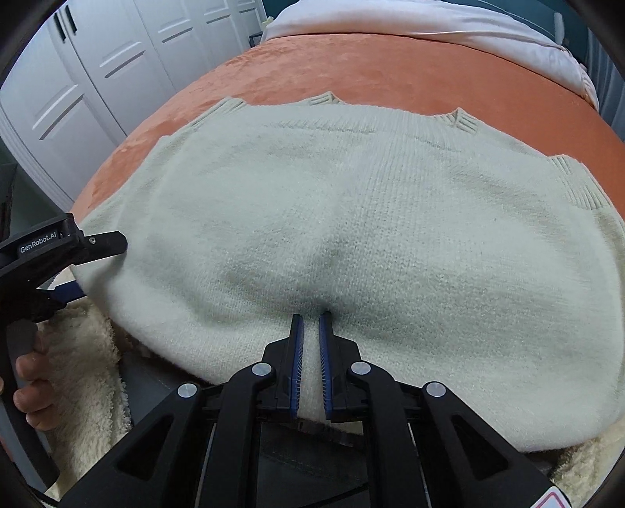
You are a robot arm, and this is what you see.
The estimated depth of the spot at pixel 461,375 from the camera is 9.2 centimetres.
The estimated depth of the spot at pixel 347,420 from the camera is 6.4 centimetres.
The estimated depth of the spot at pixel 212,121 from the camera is 21.9 centimetres.
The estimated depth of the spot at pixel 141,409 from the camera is 13.5 centimetres.
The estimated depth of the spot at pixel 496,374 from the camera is 8.8 centimetres.
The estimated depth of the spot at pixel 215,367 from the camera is 11.2 centimetres.
